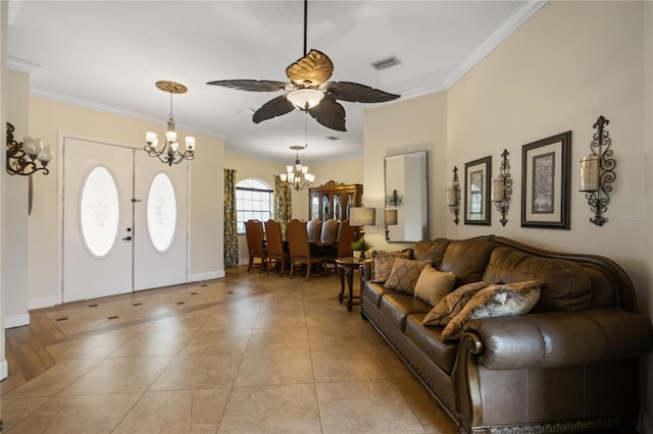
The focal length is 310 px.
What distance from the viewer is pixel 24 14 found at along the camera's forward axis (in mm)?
2641

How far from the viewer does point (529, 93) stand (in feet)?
8.74

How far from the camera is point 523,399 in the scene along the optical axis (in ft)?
5.30

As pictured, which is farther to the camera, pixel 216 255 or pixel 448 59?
pixel 216 255

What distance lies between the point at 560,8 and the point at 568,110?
81 cm

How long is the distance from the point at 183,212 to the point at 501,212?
5179mm

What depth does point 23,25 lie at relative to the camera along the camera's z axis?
2797 millimetres

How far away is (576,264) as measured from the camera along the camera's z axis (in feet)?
6.71

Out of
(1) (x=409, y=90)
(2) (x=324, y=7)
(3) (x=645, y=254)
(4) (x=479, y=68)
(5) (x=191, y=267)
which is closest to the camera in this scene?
(3) (x=645, y=254)

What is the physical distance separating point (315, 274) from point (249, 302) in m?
2.32

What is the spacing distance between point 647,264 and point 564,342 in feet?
2.48

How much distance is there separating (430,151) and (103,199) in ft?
16.3

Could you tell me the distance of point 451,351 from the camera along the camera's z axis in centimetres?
181

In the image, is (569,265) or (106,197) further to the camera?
(106,197)

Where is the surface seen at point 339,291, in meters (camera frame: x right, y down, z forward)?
(0.22, 1.28, 5.24)

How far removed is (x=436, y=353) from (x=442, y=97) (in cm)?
335

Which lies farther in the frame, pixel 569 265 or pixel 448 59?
pixel 448 59

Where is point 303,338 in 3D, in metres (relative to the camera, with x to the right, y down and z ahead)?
(-0.24, 1.26, 3.17)

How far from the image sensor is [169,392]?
2.18 meters

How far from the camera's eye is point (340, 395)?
2.15m

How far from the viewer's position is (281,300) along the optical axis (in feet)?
15.3

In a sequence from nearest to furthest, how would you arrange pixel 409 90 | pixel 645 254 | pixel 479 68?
1. pixel 645 254
2. pixel 479 68
3. pixel 409 90

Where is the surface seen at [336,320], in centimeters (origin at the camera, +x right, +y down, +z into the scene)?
(12, 127, 375)
